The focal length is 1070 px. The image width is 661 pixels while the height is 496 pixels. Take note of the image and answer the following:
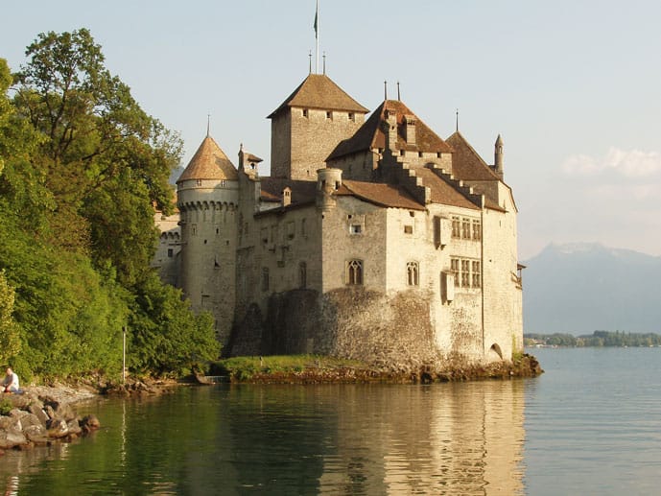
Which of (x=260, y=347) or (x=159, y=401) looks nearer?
(x=159, y=401)

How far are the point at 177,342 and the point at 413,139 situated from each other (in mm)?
25544

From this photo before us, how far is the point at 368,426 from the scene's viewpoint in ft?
137

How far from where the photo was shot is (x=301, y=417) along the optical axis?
44.8m

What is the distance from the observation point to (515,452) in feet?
115

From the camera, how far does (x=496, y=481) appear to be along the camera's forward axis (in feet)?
95.9

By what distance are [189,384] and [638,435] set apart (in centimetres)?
3119

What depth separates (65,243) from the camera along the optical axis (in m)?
55.0

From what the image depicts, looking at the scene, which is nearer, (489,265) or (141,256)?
(141,256)

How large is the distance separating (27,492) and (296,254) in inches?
1916

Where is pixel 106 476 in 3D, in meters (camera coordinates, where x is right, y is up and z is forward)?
(-6.15, -6.28, 29.52)

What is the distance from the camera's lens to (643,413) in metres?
51.5

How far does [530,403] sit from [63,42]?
32.1m

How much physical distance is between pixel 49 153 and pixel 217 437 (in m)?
28.4

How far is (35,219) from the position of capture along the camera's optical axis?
48.6 metres

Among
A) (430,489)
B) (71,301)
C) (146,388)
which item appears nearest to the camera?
(430,489)

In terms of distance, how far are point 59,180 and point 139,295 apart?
11550 millimetres

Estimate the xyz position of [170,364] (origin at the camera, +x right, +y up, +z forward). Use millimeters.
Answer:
(-9833, -7124, 65875)

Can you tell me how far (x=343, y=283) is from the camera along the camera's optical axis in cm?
7188

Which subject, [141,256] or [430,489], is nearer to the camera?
[430,489]

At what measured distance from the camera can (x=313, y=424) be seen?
42.2 metres

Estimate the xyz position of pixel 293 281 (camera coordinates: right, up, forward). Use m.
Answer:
(-2.63, -2.36, 75.44)

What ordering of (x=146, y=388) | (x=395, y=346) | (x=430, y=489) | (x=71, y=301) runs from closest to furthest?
1. (x=430, y=489)
2. (x=71, y=301)
3. (x=146, y=388)
4. (x=395, y=346)
